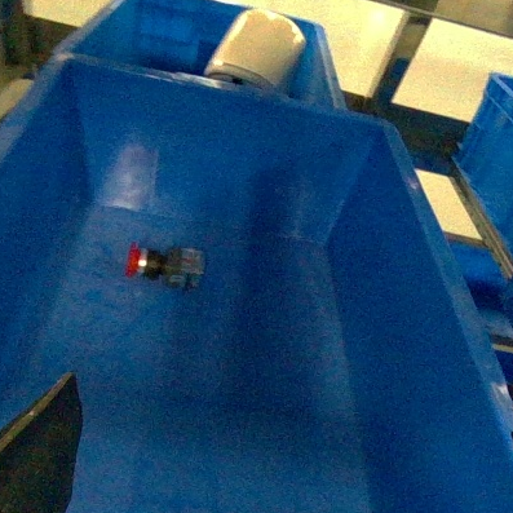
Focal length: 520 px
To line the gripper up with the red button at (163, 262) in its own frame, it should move 88 mm to the left and 182 mm down.
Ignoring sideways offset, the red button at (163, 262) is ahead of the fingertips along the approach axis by 401 mm.
